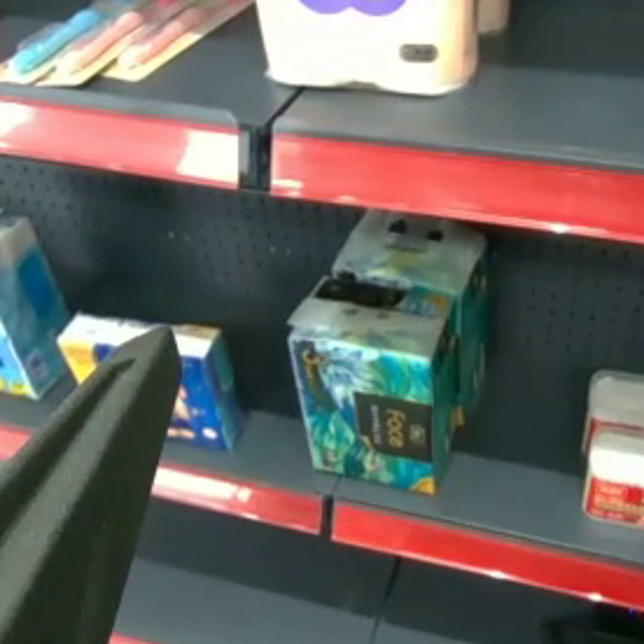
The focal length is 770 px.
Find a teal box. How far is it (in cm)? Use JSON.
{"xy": [369, 332], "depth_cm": 65.8}
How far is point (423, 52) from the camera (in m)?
0.52
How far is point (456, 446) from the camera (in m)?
0.81
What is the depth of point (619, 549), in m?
0.71
